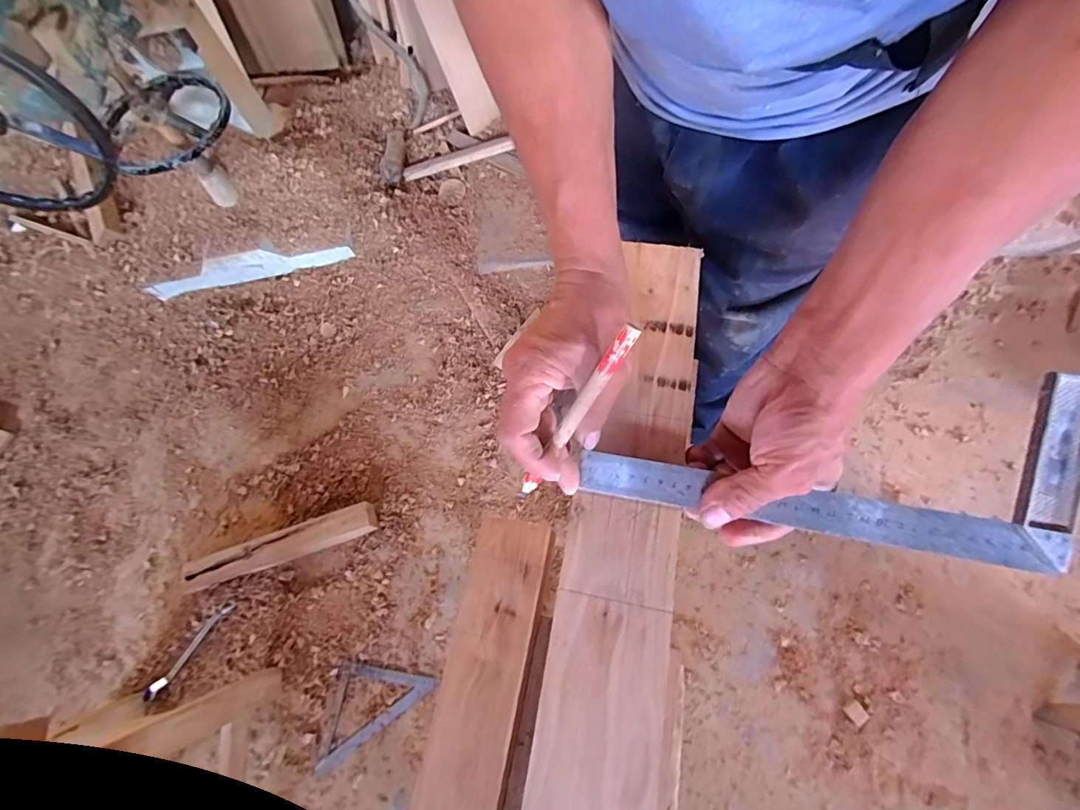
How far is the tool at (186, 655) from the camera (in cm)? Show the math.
Edge pixels: (233, 601), (143, 702)
True size across the view: about 29.0 cm
Apparent size = sqrt((233 - 143)^2 + (702 - 601)^2) = 135 px
Focal length: about 460 px
Distance from the camera = focal length * true size / apparent size = 460 * 29.0 / 135 = 98.8 cm
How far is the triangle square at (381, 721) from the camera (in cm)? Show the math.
Edge pixels: (314, 774), (435, 677)
True size across the view: about 32.0 cm
Apparent size = sqrt((435 - 314)^2 + (774 - 677)^2) = 155 px
Distance from the camera = focal length * true size / apparent size = 460 * 32.0 / 155 = 95.0 cm
